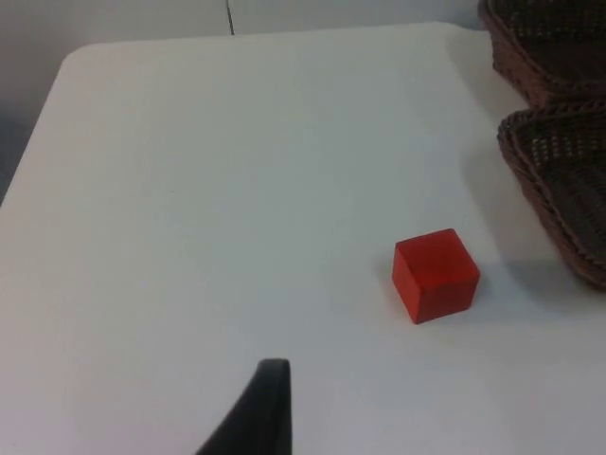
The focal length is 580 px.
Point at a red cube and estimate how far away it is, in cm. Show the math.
Position in the image: (436, 275)
Opposite edges: (424, 235), (447, 315)
Size in pixels = √((447 − 424)² + (315 − 235)²) = 83 px
Real size ≈ 6.6 cm
Distance from the camera = focal length × real size / size in pixels = 580 × 6.6 / 83 = 46.1 cm
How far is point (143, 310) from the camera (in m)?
0.489
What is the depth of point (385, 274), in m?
0.498
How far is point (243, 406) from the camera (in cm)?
9.4
